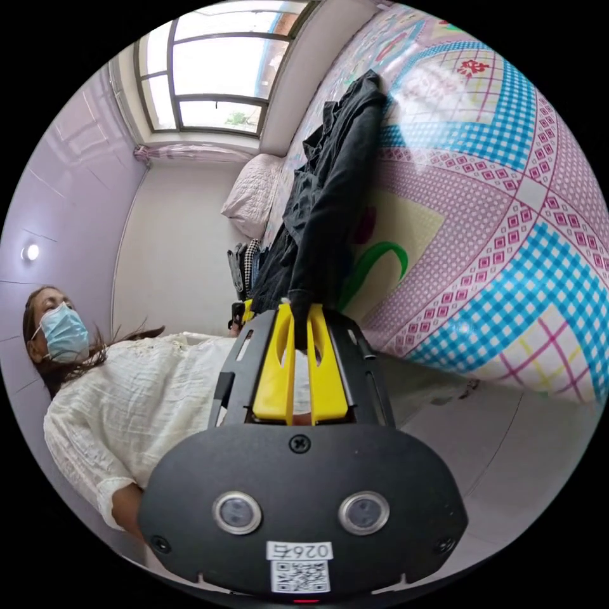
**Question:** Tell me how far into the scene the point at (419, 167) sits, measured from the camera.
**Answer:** 5.0 in.

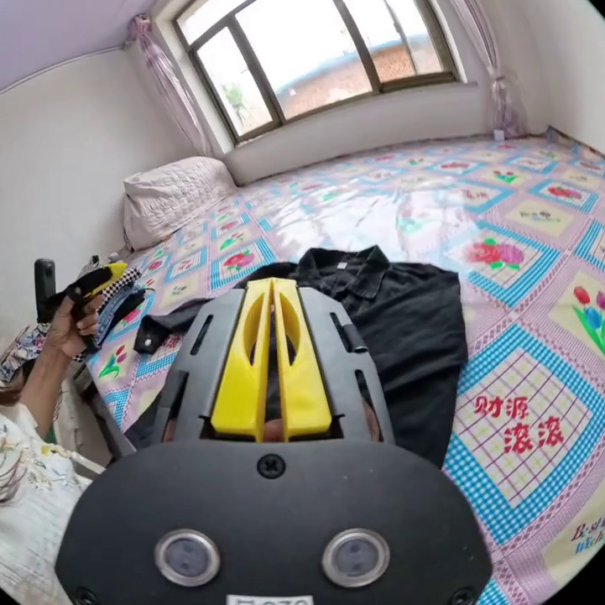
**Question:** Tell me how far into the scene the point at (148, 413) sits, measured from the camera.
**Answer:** 17.7 in.

